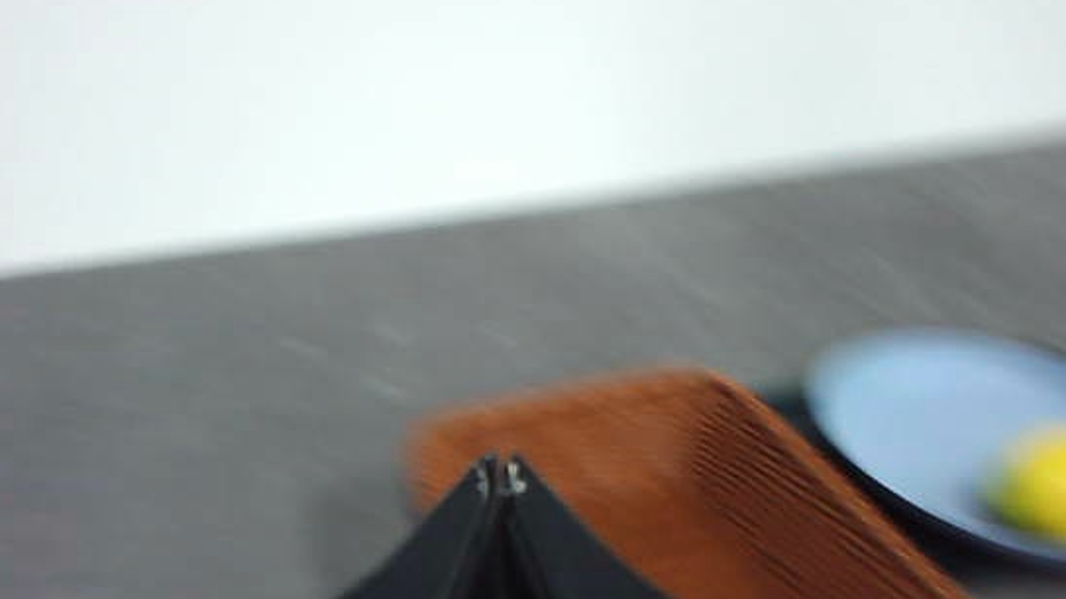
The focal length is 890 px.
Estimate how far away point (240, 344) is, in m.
0.647
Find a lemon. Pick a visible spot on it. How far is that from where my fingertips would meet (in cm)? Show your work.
Where the fingertips would meet: pixel (499, 485), depth ~ 13.3 cm
Lemon: pixel (1055, 486), depth ~ 44.1 cm
Ahead = object depth - fingertip depth = 44.1 - 13.3 = 30.8 cm
Right of the fingertips ~ 27.4 cm
Down from the fingertips ~ 6.2 cm
Distance = sqrt(ahead**2 + right**2 + down**2) = sqrt(30.8**2 + 27.4**2 + 6.2**2) = 41.7 cm
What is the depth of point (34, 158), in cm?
71.3
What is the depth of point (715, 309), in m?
0.678
